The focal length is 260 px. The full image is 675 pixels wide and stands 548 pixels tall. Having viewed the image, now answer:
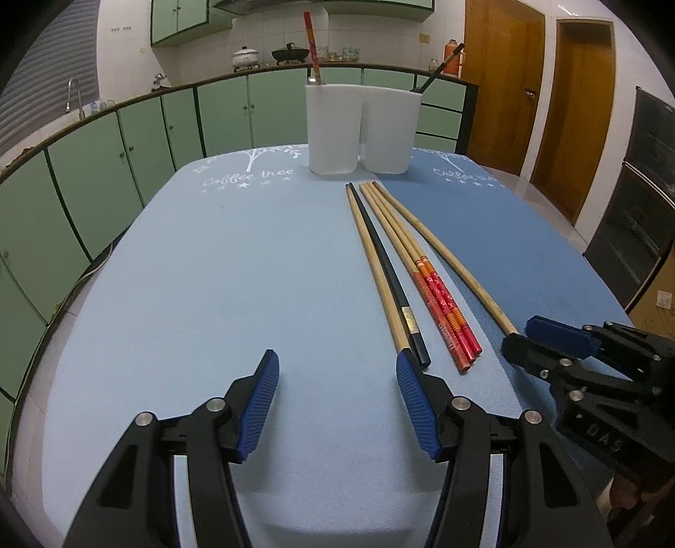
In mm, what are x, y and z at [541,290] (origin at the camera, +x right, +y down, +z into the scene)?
(185, 3, 180)

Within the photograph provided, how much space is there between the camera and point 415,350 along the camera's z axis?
13.9 centimetres

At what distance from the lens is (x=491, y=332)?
15.1 cm

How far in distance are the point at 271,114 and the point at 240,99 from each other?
0.296 m

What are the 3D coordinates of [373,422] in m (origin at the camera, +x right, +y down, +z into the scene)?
(0.018, 0.066, 0.113)

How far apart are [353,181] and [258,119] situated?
1839mm

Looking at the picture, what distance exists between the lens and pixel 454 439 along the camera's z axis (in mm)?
62

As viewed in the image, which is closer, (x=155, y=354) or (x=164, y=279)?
(x=155, y=354)

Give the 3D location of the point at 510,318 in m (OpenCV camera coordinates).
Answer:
(0.128, 0.023, 0.159)

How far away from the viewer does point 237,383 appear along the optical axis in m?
0.089

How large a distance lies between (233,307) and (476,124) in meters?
2.712

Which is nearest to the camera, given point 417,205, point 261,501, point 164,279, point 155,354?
point 261,501

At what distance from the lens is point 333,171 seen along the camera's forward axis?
32.2cm

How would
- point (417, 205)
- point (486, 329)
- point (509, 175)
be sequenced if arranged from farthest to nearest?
point (509, 175)
point (417, 205)
point (486, 329)

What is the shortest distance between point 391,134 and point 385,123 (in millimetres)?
17

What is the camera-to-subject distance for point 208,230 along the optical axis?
0.228 meters

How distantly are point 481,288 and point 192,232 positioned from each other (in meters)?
0.265

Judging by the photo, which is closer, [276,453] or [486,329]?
[276,453]

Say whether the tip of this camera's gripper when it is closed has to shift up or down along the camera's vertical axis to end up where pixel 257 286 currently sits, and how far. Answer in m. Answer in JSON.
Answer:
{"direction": "up", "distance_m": 0.035}

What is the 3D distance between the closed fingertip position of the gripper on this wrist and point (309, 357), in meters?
0.018

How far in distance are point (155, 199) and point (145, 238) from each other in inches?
4.56

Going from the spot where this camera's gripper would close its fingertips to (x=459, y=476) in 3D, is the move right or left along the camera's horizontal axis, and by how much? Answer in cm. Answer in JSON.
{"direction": "right", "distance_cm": 3.0}

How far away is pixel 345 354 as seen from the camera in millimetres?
141

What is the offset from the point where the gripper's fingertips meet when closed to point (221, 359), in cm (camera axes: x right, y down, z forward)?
(-6.7, 0.7, 0.4)

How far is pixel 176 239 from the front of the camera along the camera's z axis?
0.717 ft

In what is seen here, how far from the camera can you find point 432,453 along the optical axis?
0.063 m

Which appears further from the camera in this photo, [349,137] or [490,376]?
[349,137]
